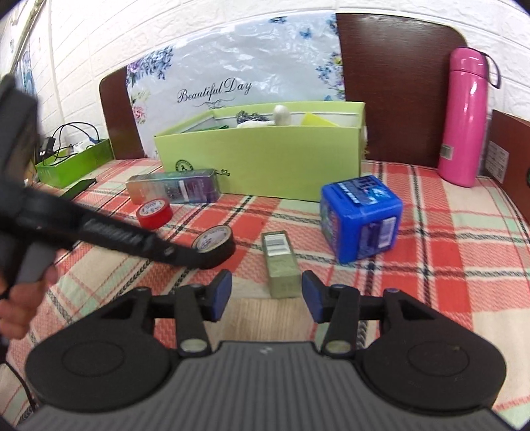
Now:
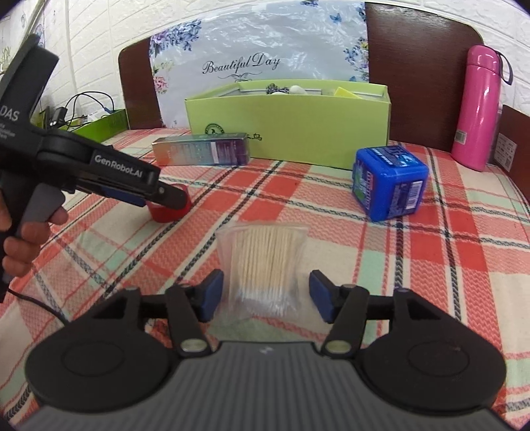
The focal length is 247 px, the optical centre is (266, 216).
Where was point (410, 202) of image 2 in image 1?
[382, 240]
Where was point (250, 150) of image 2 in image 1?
[219, 186]
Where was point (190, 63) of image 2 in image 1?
[165, 92]
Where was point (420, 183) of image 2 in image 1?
[392, 219]
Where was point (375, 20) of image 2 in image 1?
[347, 32]
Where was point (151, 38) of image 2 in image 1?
[127, 67]
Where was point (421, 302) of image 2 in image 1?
on the gripper
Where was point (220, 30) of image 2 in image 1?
[191, 57]
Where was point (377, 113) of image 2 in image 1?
[346, 141]
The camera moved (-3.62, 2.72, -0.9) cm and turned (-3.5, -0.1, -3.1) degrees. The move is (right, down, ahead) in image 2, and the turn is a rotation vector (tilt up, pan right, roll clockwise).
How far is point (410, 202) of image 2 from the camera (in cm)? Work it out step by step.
Same point in image 1: (382, 240)
Lens distortion: too large to triangulate
Estimated depth ≈ 20.4 cm
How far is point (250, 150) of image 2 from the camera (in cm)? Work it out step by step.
Same point in image 1: (219, 186)
Lens distortion: small
Without the rotation = (219, 186) rotated by (3.5, 0.1, 3.1) degrees = (221, 168)
Disparity in x = 221 − 250 = -29 px
Pixels from centre = 221 − 266 = -45 px
Depth = (focal length × move right − pixels from centre × move ahead) ÷ disparity = (247 × (-3.62) − (-45) × (-0.9)) ÷ (-29) = (-894.14 − 40.5) ÷ (-29) = -934.64 ÷ (-29) = 32.2 cm
